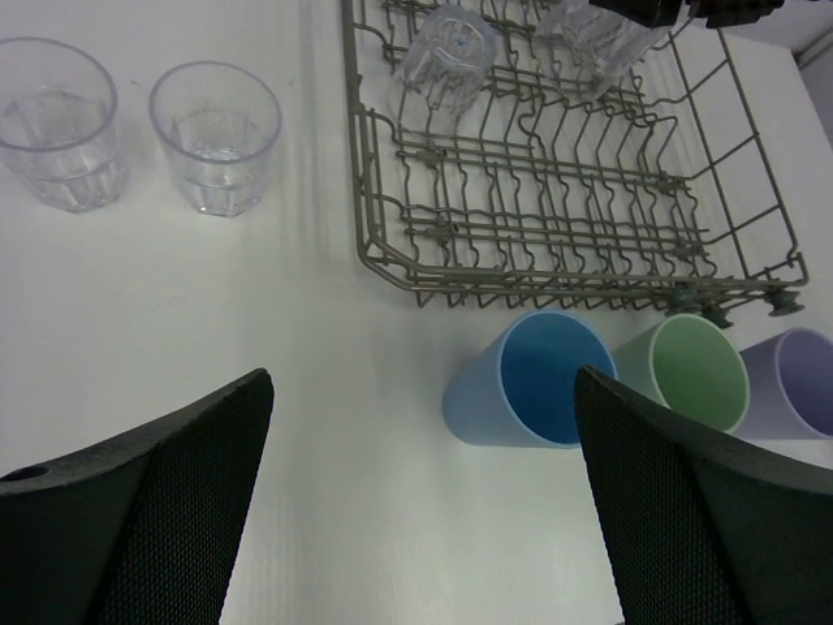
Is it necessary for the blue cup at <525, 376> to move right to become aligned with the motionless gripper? no
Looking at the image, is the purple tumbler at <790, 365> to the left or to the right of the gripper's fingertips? right
